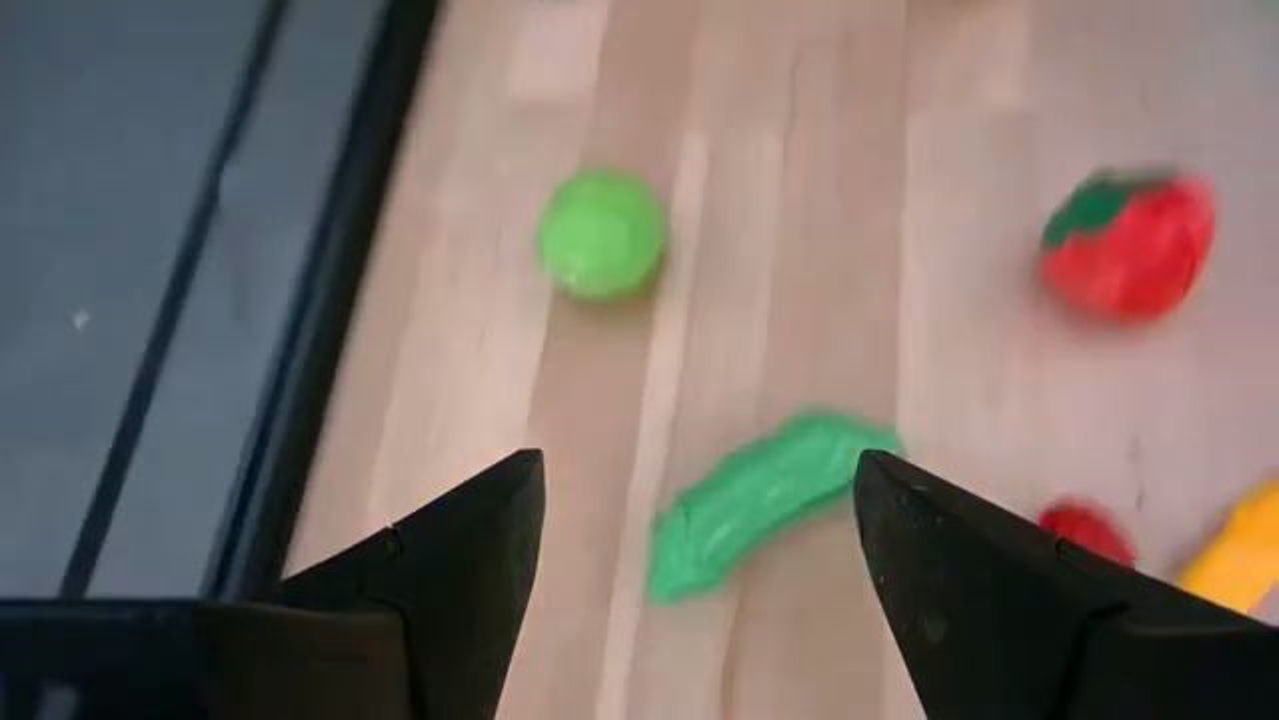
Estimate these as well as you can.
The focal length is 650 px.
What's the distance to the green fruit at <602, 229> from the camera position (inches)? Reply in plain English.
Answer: 9.5 in, roughly.
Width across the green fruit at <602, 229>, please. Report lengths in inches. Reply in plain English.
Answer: Approximately 1.9 in.
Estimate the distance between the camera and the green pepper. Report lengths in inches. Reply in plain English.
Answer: The camera is 8.2 in from the green pepper.
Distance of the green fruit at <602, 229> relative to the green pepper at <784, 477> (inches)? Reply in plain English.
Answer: 4.4 in or so.
